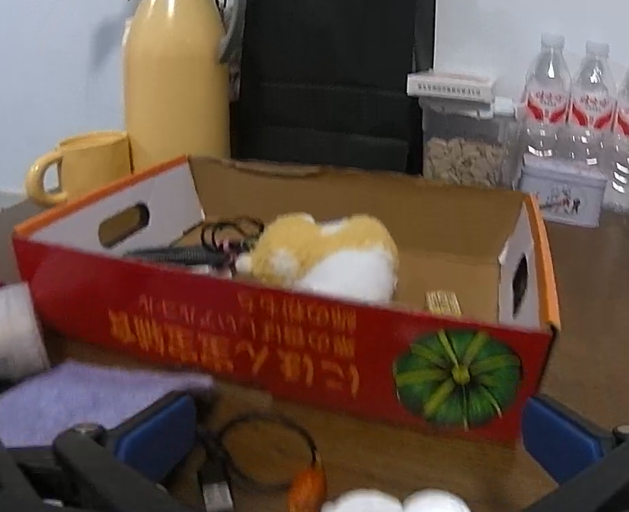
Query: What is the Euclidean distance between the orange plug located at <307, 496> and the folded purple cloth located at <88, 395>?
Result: 105 mm
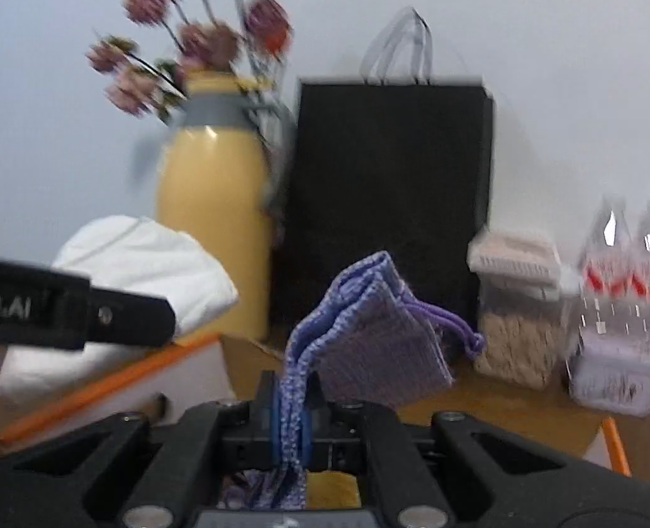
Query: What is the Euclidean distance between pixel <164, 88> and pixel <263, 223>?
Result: 275 mm
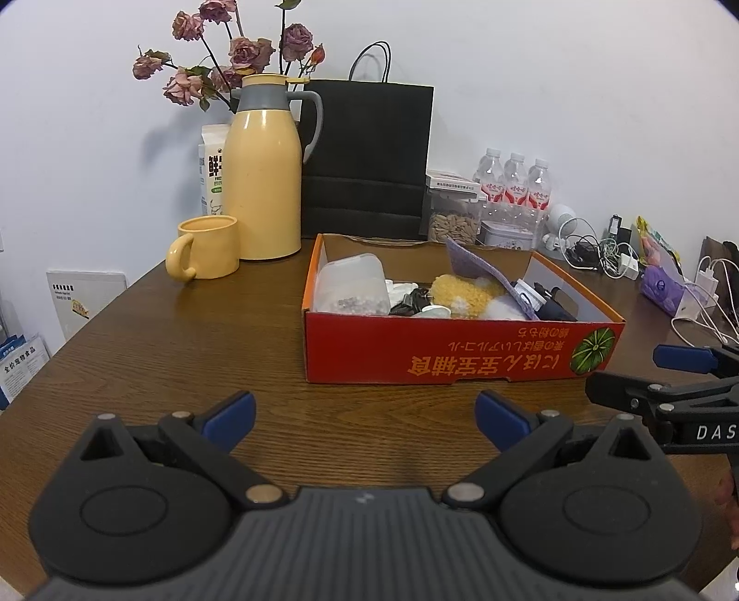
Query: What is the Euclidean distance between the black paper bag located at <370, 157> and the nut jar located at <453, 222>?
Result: 205 mm
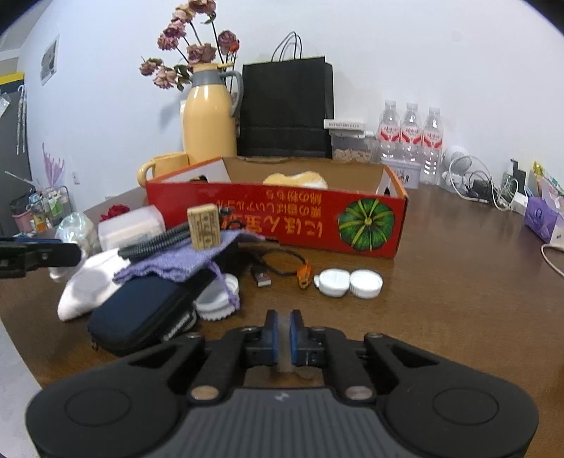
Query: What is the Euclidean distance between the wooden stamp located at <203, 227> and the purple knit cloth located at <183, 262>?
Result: 33 mm
